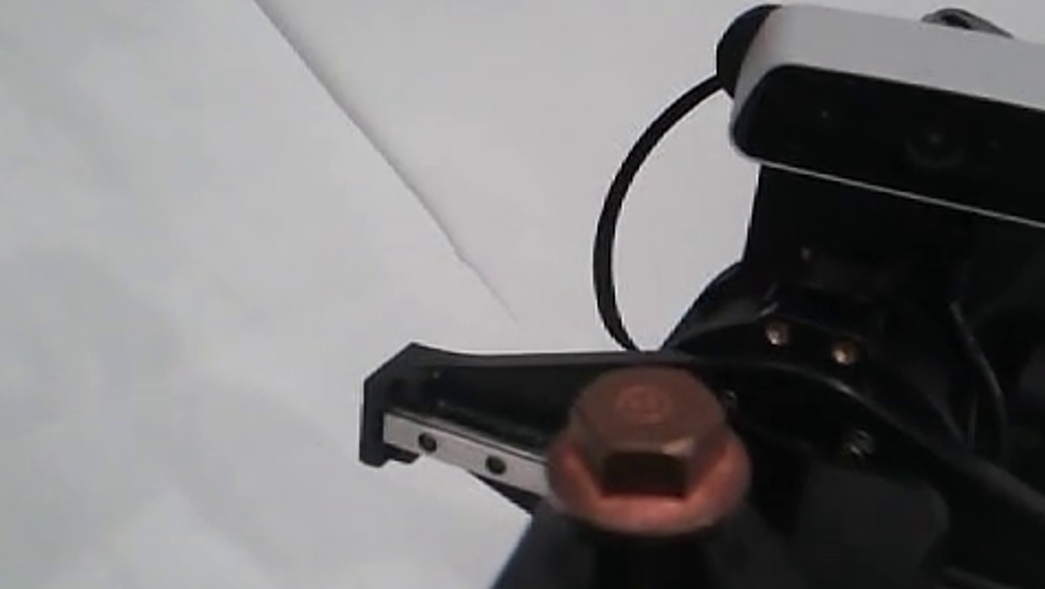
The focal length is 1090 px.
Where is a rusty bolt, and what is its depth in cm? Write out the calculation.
Location: (651, 459)
Edge pixels: (552, 451), (744, 451)
Size in the image = 744 - 552 = 192 px
Actual size: about 1.8 cm
Distance from the camera = focal length * actual size / size in the image = 1090 * 1.8 / 192 = 10.2 cm
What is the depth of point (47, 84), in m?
0.61
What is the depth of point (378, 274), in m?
0.73
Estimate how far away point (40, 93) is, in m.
0.60
